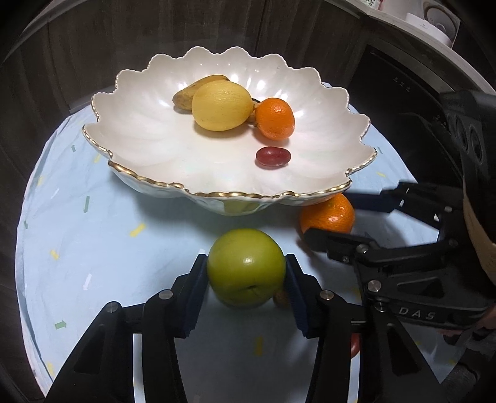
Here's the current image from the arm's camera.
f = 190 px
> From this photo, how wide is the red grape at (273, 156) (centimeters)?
Approximately 1.8 centimeters.
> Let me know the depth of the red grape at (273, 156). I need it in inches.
Approximately 6.5 inches.
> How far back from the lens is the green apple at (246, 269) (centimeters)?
That's 9.2 centimeters.
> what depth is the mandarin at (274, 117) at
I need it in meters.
0.166 meters or so.
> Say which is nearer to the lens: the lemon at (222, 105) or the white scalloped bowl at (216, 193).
The white scalloped bowl is closest.
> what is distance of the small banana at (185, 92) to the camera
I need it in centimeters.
Looks like 18.0 centimeters.
